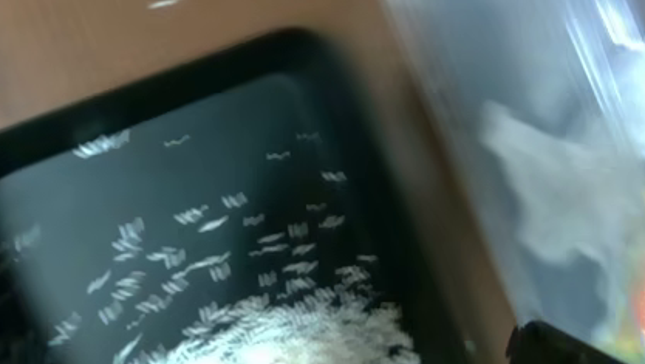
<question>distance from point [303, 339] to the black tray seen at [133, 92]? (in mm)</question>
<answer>147 millimetres</answer>
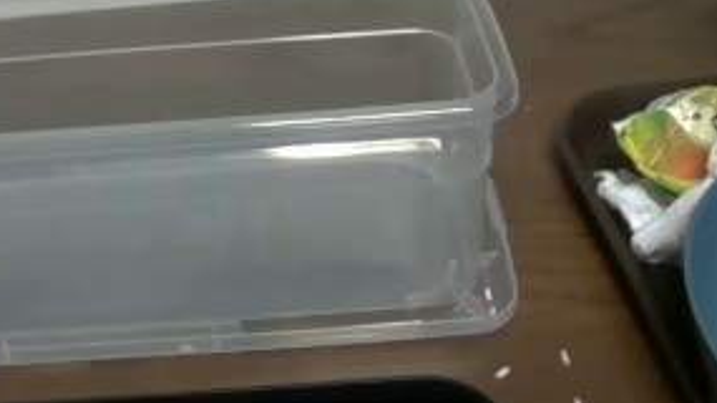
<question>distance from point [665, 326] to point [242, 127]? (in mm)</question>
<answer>172 millimetres</answer>
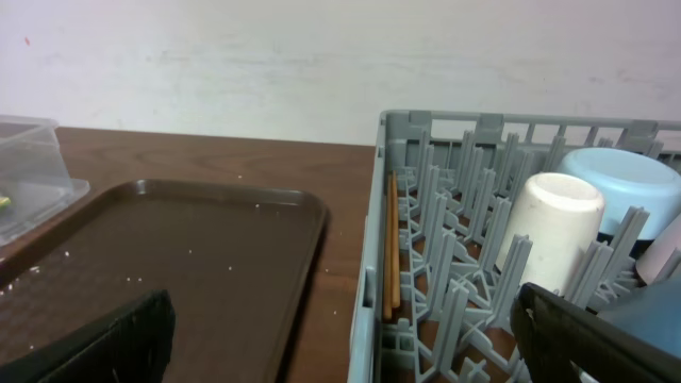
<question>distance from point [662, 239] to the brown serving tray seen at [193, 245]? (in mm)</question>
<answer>441 millimetres</answer>
